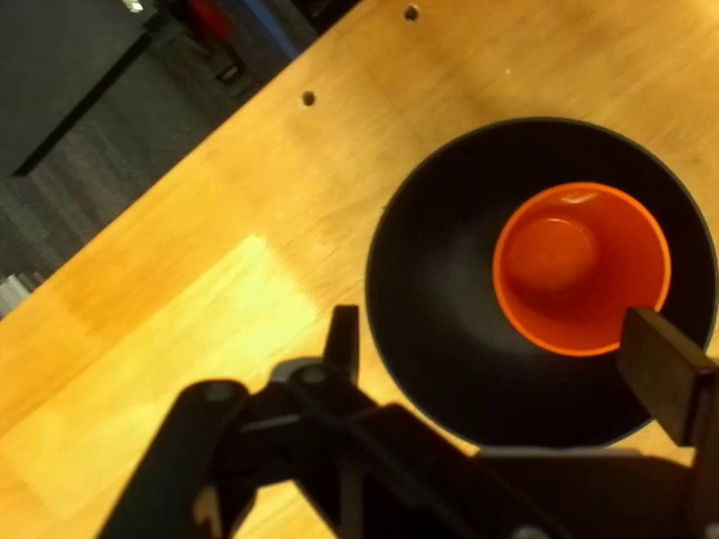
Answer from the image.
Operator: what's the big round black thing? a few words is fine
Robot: a black bowl or plate
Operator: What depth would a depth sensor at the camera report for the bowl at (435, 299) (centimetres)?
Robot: around 34.1 centimetres
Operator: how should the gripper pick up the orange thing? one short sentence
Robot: grip it gently by the rim so it doesn't tip over or get squashed.
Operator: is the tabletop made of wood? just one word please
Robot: yes
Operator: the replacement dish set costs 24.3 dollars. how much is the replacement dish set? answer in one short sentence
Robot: the replacement dish set costs 24.3 dollars.
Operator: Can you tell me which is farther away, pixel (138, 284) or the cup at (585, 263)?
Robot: pixel (138, 284)
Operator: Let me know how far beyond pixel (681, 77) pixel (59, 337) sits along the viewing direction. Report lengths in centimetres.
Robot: around 10.7 centimetres
